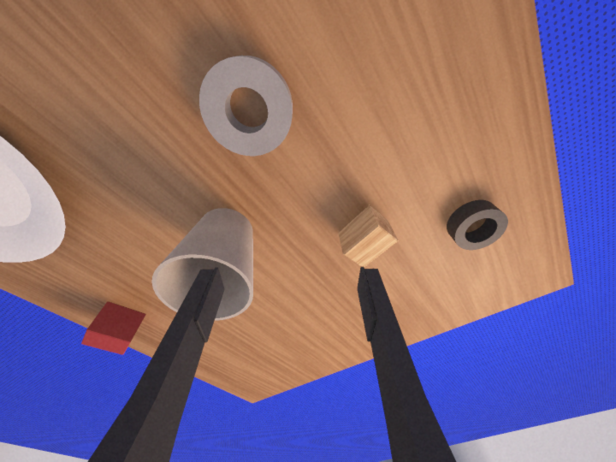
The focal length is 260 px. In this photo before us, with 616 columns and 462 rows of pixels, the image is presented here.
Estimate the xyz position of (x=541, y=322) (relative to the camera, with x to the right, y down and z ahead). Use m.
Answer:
(1.620, 0.639, 1.794)

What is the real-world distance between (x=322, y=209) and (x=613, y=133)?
1470 mm

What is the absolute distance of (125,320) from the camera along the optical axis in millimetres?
337

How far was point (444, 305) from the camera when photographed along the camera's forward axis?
0.372 metres

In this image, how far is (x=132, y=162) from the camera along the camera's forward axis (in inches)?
9.18

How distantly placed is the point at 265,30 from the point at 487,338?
235.8 centimetres

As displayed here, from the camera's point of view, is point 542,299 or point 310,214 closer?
point 310,214

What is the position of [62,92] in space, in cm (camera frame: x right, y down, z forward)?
(-18.9, -10.6, 19.9)

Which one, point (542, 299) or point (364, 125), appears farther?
point (542, 299)

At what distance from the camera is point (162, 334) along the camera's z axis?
1.278 ft

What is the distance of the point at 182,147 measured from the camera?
8.92 inches

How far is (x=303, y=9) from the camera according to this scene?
17.5 centimetres

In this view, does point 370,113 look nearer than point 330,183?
Yes

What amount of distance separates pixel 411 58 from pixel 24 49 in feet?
0.914

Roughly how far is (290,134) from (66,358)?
257.2 cm

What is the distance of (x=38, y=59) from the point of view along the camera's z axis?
0.186m

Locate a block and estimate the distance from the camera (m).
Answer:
(366, 237), 0.245 m

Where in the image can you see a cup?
[215,243]

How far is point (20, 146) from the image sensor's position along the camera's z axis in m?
0.221
